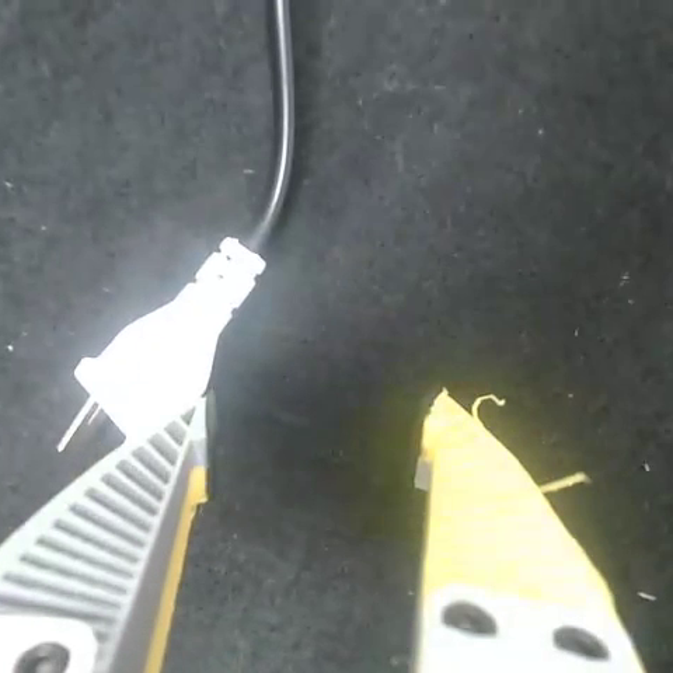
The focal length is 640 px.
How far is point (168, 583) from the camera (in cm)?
9.4
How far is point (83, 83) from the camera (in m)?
0.111
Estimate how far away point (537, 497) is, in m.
0.094
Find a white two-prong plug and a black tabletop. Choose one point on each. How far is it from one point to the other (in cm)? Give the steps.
White two-prong plug: pixel (161, 359), depth ≈ 12.5 cm
Black tabletop: pixel (519, 168), depth ≈ 11.8 cm
Difference across the image ≈ 7.6 cm
Depth difference = 12.5 - 11.8 = 0.7 cm
Total distance = √(difference across the image² + depth difference²) = √(7.6² + 0.7²) = 7.6 cm
